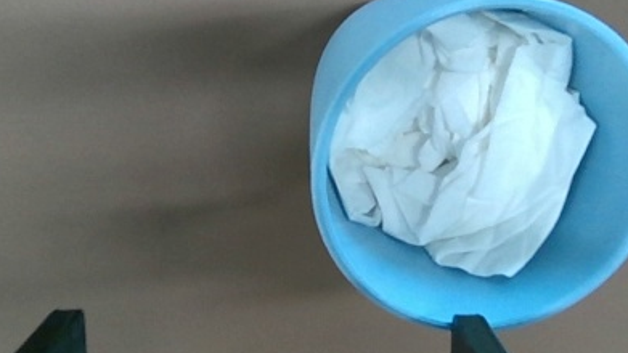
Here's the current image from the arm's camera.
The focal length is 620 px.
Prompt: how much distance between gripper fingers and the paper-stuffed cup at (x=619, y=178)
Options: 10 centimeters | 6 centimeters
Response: 10 centimeters

